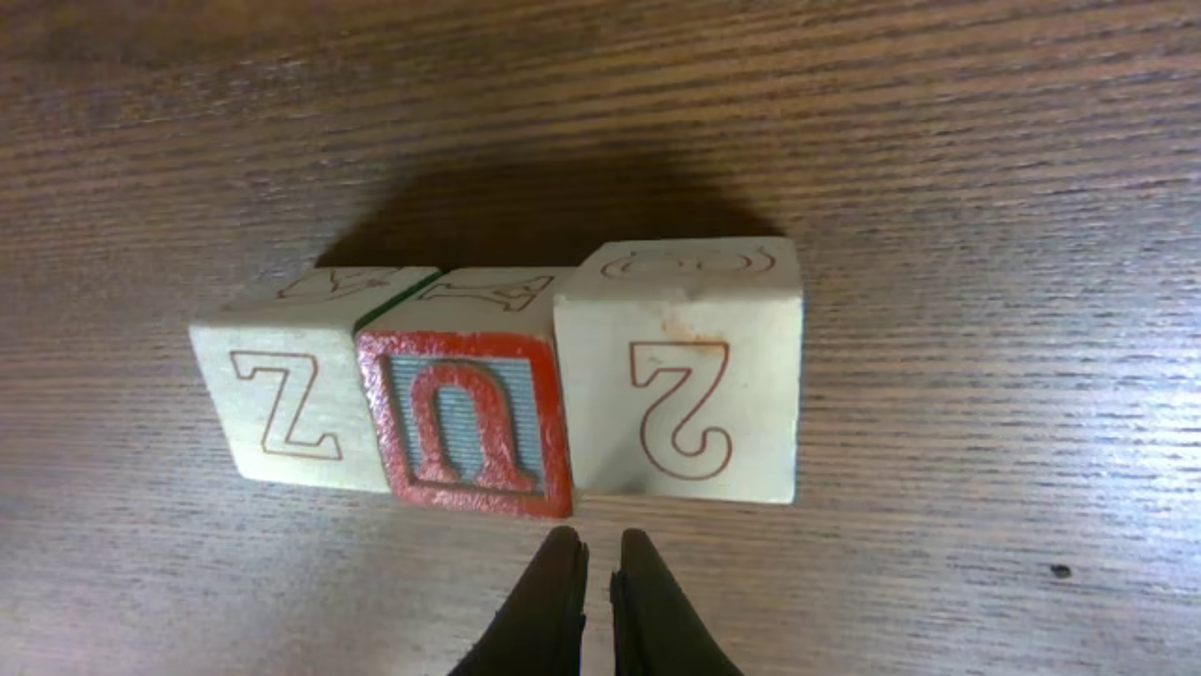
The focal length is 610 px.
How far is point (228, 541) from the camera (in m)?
0.161
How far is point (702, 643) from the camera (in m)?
0.061
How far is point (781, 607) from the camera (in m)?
0.125
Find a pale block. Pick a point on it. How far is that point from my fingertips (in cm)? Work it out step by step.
Where the fingertips would meet: pixel (593, 559), depth ≈ 9.5 cm
Pale block: pixel (678, 308), depth ≈ 7.2 cm
Ahead = object depth - fingertip depth = 7.2 - 9.5 = -2.3 cm
Right of the fingertips ≈ 1.0 cm
Down from the fingertips ≈ -3.8 cm
Distance = sqrt(ahead^2 + right^2 + down^2) = sqrt((-2.3)^2 + 1.0^2 + (-3.8)^2) = 4.6 cm
